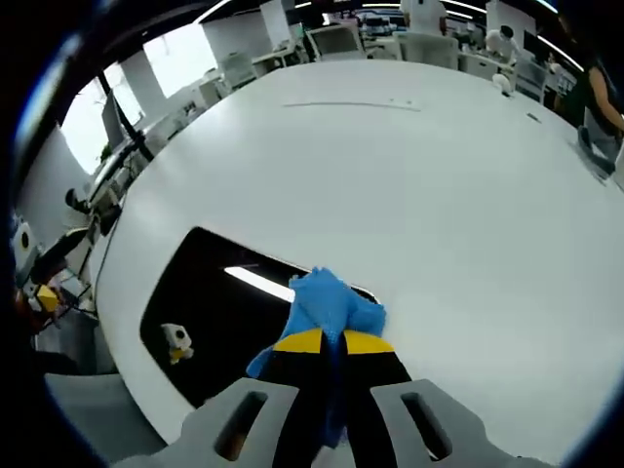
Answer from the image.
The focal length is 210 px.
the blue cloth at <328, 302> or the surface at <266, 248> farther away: surface at <266, 248>
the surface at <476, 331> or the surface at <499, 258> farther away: surface at <499, 258>
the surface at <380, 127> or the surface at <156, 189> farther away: surface at <156, 189>
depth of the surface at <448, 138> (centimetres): 23
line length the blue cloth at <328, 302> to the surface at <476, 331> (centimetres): 11
